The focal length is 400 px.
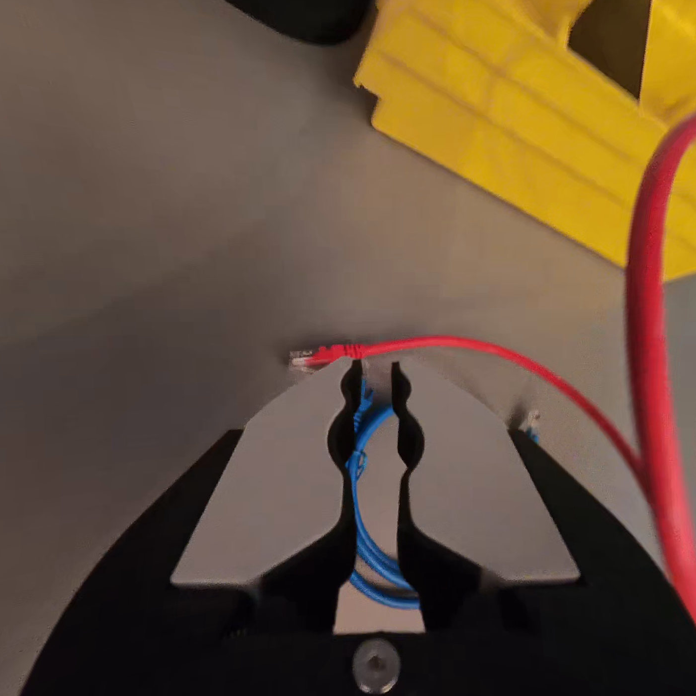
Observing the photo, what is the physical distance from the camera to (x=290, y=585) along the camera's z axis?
6.4 cm

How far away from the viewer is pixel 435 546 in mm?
65

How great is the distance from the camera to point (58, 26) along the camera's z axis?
0.733 ft

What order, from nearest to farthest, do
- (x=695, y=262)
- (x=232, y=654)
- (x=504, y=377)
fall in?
1. (x=232, y=654)
2. (x=504, y=377)
3. (x=695, y=262)

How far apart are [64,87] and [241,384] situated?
0.163 meters

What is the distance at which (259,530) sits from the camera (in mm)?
71

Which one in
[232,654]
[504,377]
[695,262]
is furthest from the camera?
[695,262]

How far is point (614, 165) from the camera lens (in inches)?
9.04

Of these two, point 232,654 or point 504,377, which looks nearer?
point 232,654

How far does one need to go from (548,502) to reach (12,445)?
0.661ft

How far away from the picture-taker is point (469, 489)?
0.249 ft

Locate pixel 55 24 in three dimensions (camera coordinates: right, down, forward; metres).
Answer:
(-0.138, -0.153, 0.223)

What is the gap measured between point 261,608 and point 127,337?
0.170m

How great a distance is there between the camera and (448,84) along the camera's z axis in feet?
0.726

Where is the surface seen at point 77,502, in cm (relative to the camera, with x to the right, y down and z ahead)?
(-11.2, 6.6, 17.4)

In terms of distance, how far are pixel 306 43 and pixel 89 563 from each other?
0.305 metres

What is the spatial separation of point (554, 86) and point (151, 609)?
0.254m

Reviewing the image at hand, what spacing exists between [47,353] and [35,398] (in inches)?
0.78

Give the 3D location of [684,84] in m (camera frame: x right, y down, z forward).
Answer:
(0.301, -0.232, 0.356)

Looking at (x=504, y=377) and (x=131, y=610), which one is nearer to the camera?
(x=131, y=610)

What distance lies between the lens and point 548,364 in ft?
0.893

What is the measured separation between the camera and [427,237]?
0.867ft

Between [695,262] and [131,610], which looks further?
[695,262]
